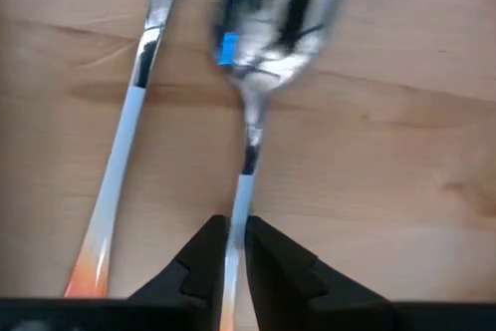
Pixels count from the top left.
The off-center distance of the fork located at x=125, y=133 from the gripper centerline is 0.03 metres to the left.
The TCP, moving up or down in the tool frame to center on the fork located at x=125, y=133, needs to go 0.03 metres up.
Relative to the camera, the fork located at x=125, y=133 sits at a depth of 0.09 metres.
